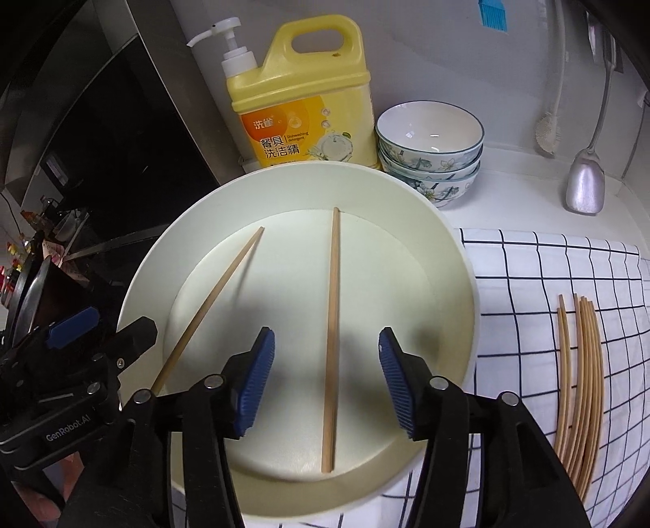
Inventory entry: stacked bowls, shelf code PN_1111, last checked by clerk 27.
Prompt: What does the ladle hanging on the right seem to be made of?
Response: It seems to be made of shiny metal.

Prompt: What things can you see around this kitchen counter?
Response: A basin, chopsticks, stacked bowls, a yellow pump jug, a ladle, a checked cloth and black grippers.

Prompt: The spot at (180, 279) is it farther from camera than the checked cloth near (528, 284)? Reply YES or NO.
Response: YES

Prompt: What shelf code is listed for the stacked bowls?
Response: The shelf code listed for the stacked bowls is PN_1111.

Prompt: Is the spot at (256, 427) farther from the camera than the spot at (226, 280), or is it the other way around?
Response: the spot at (226, 280)

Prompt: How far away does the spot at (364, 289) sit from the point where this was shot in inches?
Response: 8.0 inches

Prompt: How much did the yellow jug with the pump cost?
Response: I can't tell its price from the photo.

